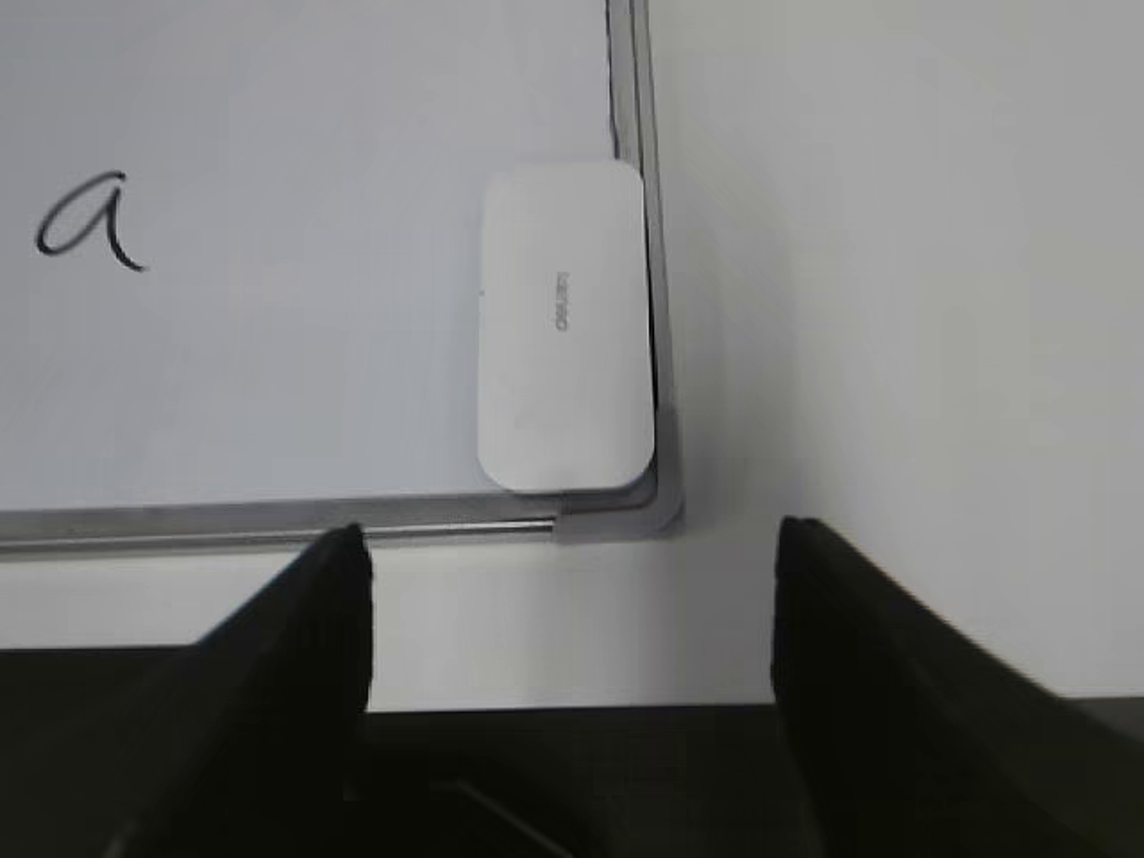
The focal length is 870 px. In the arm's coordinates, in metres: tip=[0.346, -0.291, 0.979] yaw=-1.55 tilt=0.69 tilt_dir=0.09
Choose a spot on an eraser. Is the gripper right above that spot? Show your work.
Eraser: at (563, 322)
Going straight down, the gripper lands at: (591, 614)
Offset right in the image ~ -0.008 m
Offset up in the image ~ 0.103 m
Image right, in the arm's axes = (cos(yaw), sin(yaw)) = (cos(-1.55), sin(-1.55)) = (0.021, -1.000)
Image up, in the arm's axes = (-sin(yaw), cos(yaw)) = (1.000, 0.021)
Move = offset right * image right + offset up * image up = -0.008 * (0.021, -1.000) + 0.103 * (1.000, 0.021) = (0.103, 0.010) m
New position = tip + move = (0.346, -0.291) + (0.103, 0.010) = (0.449, -0.281) m
Length of the move = sqrt(0.103**2 + 0.010**2) = 0.103 m
Lined up (within 0.02 m)? 0.103 >= 0.02, so no
